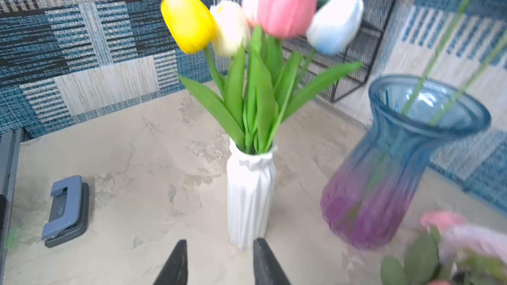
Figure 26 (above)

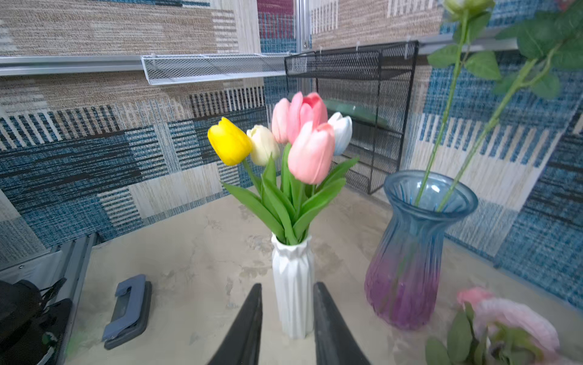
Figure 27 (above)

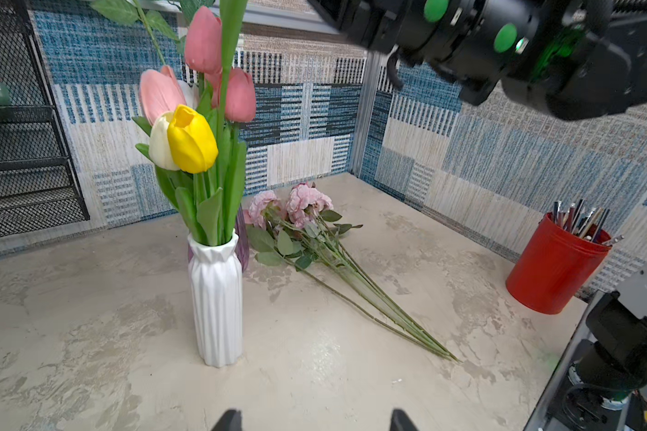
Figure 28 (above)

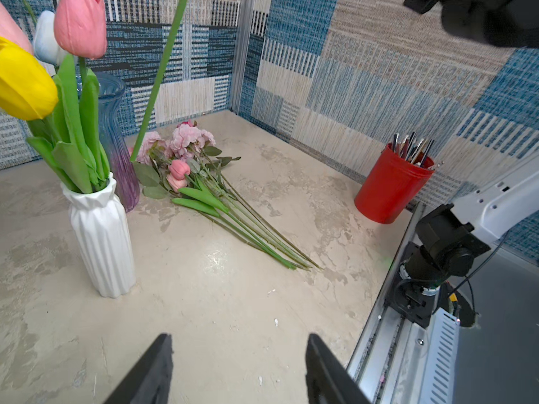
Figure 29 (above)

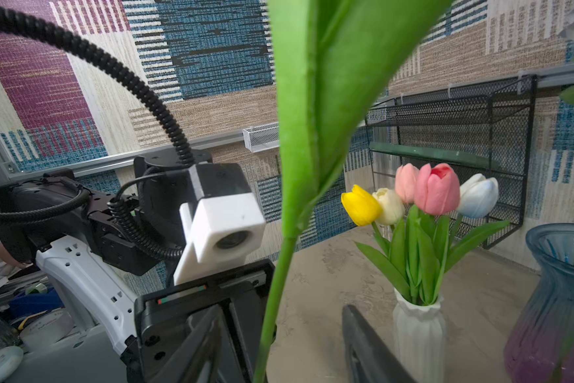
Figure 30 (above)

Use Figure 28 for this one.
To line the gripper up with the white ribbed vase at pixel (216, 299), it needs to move 114 mm to the left.
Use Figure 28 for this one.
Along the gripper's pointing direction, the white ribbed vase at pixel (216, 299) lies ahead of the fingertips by 225 mm.
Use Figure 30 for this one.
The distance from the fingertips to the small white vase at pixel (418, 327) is 257 mm.
